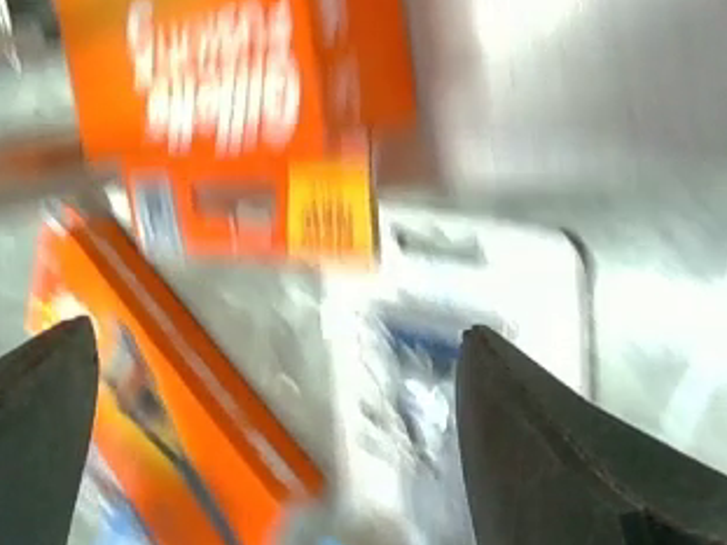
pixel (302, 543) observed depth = 14.8in
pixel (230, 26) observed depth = 7.4in
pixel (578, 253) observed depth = 9.7in
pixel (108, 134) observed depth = 9.3in
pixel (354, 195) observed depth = 7.2in
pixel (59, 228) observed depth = 16.7in
